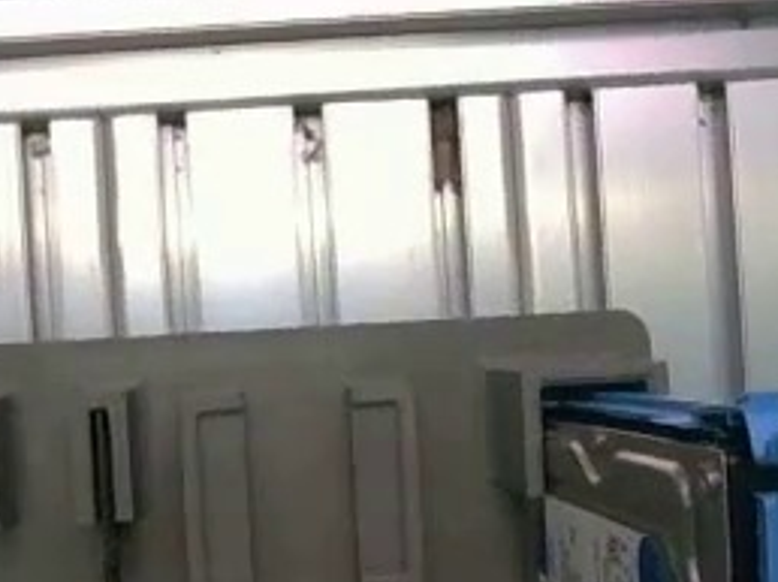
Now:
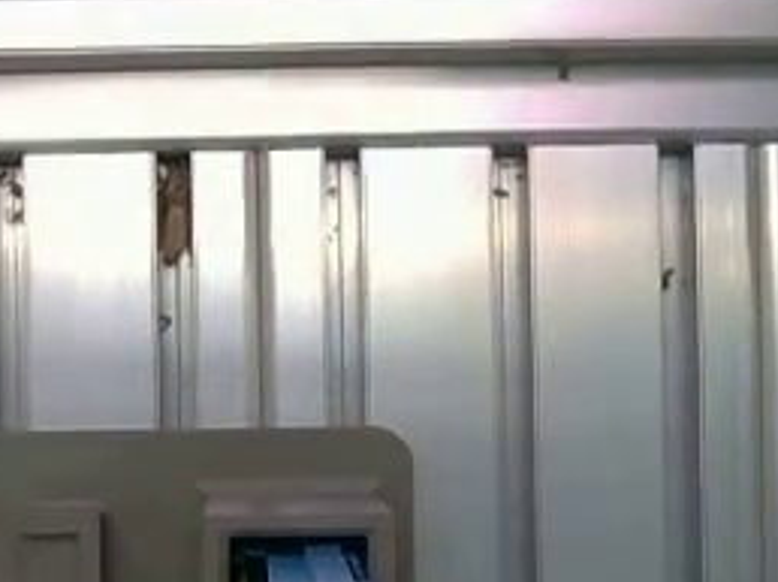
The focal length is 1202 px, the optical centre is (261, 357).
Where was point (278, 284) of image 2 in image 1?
[531, 202]
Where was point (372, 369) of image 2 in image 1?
[610, 266]
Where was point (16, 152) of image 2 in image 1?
[316, 102]
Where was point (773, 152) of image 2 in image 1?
out of view
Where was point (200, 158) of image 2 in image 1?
[464, 102]
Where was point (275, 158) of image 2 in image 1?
[524, 99]
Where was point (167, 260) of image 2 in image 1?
[438, 186]
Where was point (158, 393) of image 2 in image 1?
[439, 293]
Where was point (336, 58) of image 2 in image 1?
[570, 18]
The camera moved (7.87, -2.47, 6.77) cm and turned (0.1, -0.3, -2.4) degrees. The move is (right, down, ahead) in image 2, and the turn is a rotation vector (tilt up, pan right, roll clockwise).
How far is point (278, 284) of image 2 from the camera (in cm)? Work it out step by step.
In image 1: (531, 202)
Lens distortion: small
With the camera's turn undone = (531, 202) rotated by (-0.1, 0.3, 2.4) degrees = (544, 216)
Parallax in x = 544 − 278 = 266 px
Pixels from centre = 544 − 261 = 283 px
Depth = (focal length × move right − pixels from centre × move ahead) / parallax = (1202 × 7.87 − 283 × 6.77) / 266 = (9459.74 − 1915.91) / 266 = 7543.83 / 266 = 28.4 cm
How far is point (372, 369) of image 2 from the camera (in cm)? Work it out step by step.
In image 1: (610, 266)
Lens distortion: small
With the camera's turn undone = (610, 266) rotated by (-0.1, 0.3, 2.4) degrees = (620, 283)
Parallax in x = 620 − 372 = 248 px
Pixels from centre = 620 − 261 = 359 px
Depth = (focal length × move right − pixels from centre × move ahead) / parallax = (1202 × 7.87 − 359 × 6.77) / 248 = (9459.74 − 2430.43) / 248 = 7029.31 / 248 = 28.3 cm
